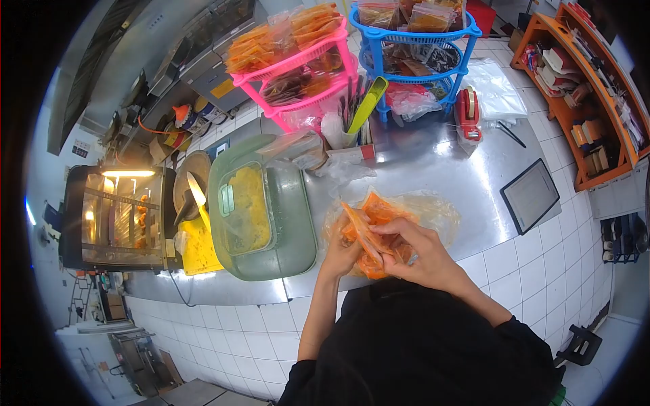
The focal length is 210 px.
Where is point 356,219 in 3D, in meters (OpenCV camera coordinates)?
(0.014, 0.023, 0.263)

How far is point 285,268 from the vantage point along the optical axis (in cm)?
58.9

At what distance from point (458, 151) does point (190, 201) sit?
98.6 centimetres

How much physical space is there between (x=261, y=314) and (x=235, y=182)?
1.332 metres

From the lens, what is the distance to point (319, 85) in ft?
1.487

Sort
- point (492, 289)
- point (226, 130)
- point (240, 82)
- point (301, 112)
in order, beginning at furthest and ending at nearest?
point (226, 130)
point (492, 289)
point (301, 112)
point (240, 82)

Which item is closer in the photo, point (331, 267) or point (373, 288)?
point (331, 267)

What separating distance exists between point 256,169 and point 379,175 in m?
0.401

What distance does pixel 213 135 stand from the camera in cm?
200.0

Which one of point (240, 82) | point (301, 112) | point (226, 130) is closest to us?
point (240, 82)

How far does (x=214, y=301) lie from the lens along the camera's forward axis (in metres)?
0.647

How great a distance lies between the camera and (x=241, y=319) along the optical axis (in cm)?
149.2

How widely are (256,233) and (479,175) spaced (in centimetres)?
70.9

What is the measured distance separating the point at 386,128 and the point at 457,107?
252mm

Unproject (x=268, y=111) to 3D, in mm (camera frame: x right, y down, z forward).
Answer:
(-193, -227, 464)

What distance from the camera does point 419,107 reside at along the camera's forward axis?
1.588ft

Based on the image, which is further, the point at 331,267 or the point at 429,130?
the point at 429,130

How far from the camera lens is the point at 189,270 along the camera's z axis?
0.687 meters

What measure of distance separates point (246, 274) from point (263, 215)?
0.231m

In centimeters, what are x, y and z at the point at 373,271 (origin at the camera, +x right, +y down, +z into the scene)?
(4.6, 11.6, 32.7)

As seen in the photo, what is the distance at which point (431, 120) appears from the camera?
1.994 feet

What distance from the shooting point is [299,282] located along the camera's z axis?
0.571 meters

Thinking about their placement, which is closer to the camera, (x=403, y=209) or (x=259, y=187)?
(x=403, y=209)
